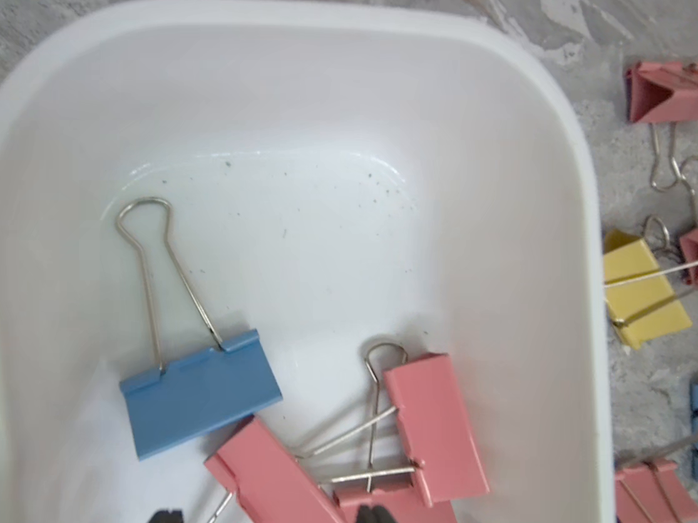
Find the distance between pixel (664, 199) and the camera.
It's 25.3 cm away.
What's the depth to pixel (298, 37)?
It's 10.2 cm away.
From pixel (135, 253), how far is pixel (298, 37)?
approx 8.5 cm
